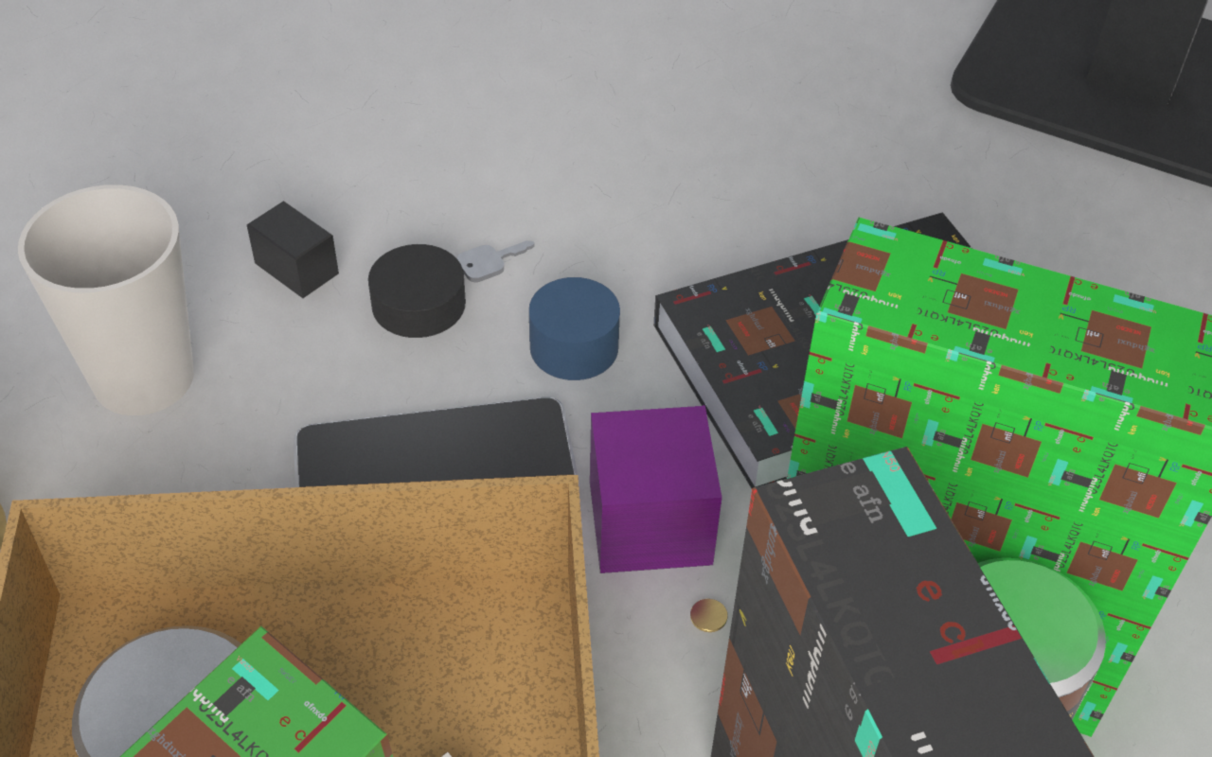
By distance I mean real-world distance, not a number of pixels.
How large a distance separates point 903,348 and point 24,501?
0.404 meters

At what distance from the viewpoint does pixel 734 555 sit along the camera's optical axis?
775 millimetres

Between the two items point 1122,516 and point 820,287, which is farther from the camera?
point 820,287

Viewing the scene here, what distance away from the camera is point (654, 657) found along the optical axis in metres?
0.735

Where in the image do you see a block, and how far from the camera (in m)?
(293,249), 0.867 m

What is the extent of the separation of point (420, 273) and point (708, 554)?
0.243 meters

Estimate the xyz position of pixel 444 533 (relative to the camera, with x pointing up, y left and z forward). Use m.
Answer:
(-0.075, 0.078, 0.732)

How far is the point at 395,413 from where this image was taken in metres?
0.832

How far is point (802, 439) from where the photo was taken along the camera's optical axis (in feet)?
2.091

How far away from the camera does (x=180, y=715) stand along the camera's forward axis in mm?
599

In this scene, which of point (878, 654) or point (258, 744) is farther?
point (258, 744)

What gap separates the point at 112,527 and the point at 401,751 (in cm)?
17.1

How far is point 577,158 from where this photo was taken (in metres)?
0.975

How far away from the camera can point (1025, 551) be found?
2.079 feet

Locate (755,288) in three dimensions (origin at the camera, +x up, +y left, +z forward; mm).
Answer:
(52, -85, 864)

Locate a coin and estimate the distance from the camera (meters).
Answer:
(708,615), 0.748 meters

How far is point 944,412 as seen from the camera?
1.946 feet

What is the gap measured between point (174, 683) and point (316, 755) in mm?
119

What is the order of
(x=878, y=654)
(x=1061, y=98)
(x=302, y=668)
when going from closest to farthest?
(x=878, y=654)
(x=302, y=668)
(x=1061, y=98)
